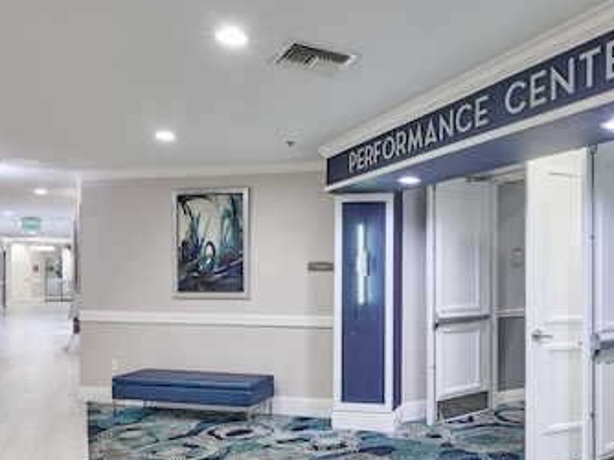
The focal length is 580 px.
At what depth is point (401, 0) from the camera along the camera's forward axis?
243cm

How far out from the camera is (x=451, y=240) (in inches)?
214

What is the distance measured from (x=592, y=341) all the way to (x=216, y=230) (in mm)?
4101

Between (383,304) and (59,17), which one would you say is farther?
(383,304)

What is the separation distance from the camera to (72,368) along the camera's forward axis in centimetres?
878

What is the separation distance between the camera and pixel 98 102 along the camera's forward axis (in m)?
4.10

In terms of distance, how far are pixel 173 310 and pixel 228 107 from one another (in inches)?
123

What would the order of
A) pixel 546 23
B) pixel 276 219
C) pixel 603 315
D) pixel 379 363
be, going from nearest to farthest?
pixel 546 23 < pixel 603 315 < pixel 379 363 < pixel 276 219

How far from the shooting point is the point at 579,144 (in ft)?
10.1

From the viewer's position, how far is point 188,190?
6562 mm

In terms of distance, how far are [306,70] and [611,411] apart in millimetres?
2926

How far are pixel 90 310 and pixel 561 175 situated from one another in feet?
17.3

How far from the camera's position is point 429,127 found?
369cm

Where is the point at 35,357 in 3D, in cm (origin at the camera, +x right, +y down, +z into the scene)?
(-430, 208, 976)

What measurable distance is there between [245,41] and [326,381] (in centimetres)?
387

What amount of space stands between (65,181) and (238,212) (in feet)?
8.31

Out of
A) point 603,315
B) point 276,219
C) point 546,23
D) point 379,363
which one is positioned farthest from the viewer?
point 276,219

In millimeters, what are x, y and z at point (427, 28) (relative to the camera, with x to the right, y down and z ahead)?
(556, -910, 2668)

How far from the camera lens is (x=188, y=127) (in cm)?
474

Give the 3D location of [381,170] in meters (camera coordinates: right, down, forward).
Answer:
(0.57, -0.44, 4.37)

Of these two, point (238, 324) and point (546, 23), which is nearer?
point (546, 23)

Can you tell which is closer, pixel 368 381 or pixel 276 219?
pixel 368 381

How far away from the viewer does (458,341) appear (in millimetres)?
5446
